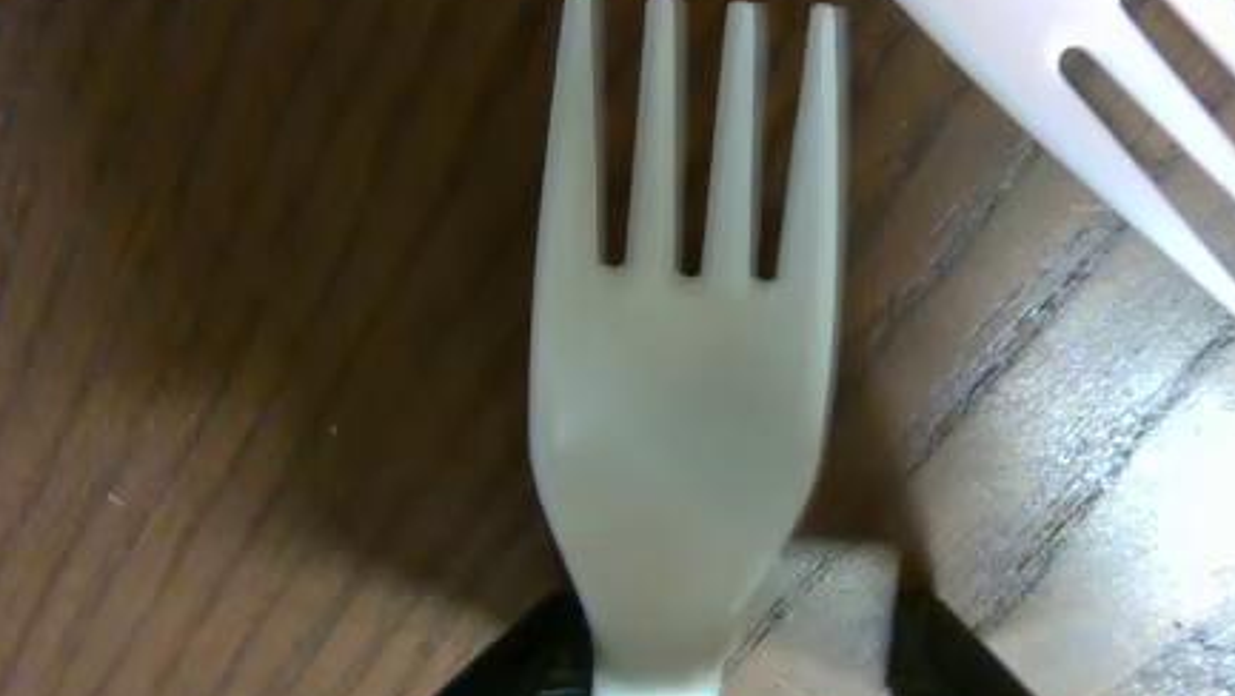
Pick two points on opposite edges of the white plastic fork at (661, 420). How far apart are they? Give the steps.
Actual size ≈ 2.6 cm
Endpoints: (532, 411), (825, 432)
Apparent size = √((825 − 532)² + (432 − 411)²) = 294 px
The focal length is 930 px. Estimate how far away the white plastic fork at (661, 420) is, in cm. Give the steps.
Depth = focal length × actual size / apparent size = 930 × 2.6 / 294 = 8.2 cm
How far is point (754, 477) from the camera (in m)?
0.084
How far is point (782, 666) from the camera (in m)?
0.098
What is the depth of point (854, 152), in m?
0.076
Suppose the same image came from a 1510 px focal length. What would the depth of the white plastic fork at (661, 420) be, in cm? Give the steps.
Depth = focal length × actual size / apparent size = 1510 × 2.6 / 294 = 13.4 cm
